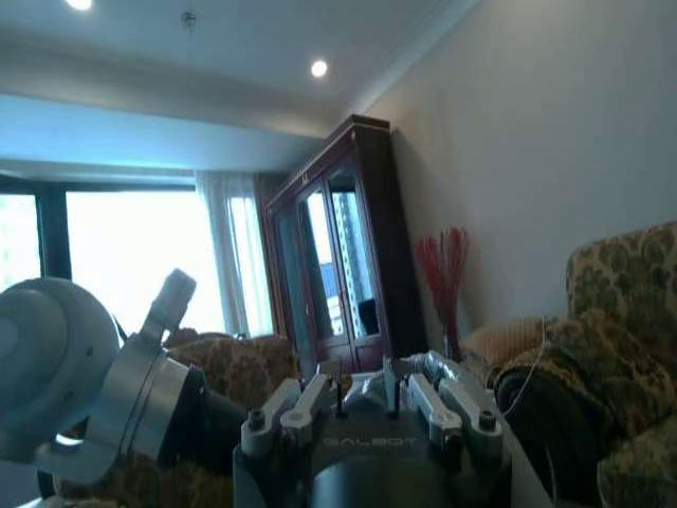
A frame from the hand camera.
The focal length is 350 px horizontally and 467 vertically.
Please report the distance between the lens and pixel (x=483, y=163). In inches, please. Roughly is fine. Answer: 90 in.
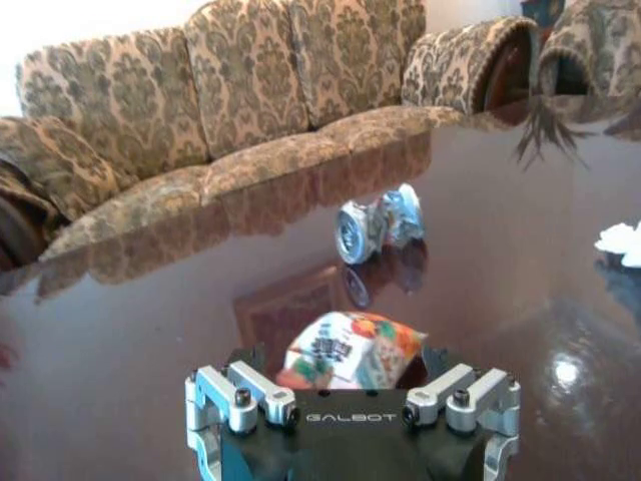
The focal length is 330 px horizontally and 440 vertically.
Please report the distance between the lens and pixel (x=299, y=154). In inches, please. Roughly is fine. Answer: 47 in.
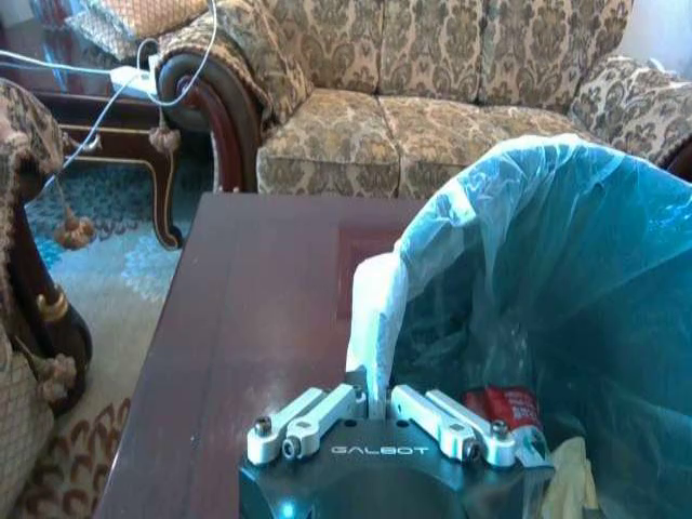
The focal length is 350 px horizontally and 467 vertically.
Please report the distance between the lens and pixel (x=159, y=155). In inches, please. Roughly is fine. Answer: 51 in.
